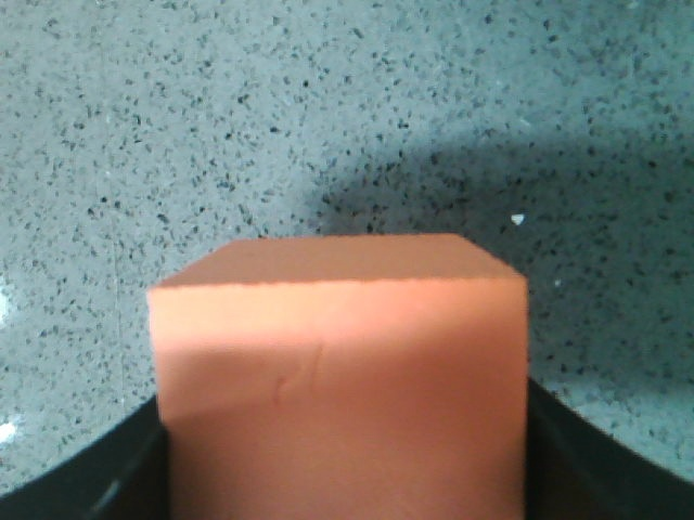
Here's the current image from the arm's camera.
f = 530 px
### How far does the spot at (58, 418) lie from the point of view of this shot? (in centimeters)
Roughly 19.9 centimeters.

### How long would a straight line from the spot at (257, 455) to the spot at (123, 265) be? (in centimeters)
approx 12.1 centimeters

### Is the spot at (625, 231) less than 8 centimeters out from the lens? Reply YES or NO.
NO.

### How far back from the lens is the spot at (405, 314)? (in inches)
Maybe 3.3 inches.

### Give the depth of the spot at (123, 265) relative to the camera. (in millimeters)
The depth is 187 millimeters.

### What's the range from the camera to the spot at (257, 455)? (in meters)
0.086 meters, roughly.

